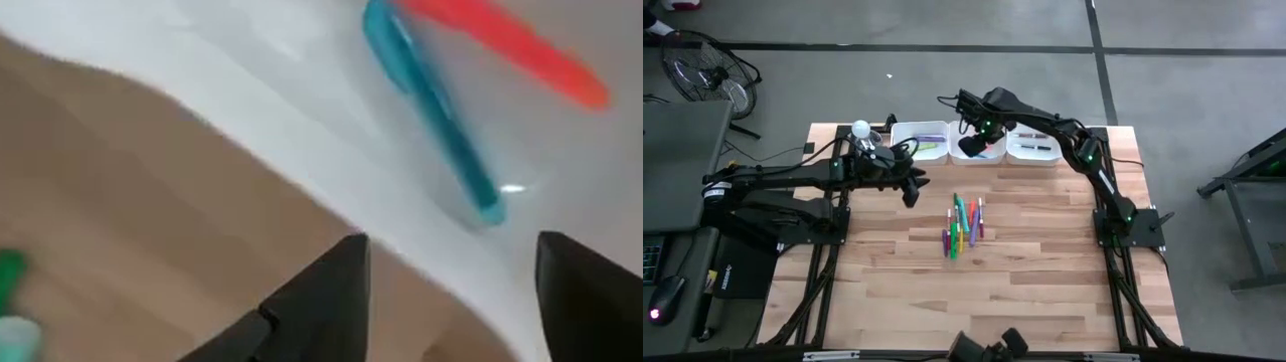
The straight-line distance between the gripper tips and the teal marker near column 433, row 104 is 9.1 centimetres.
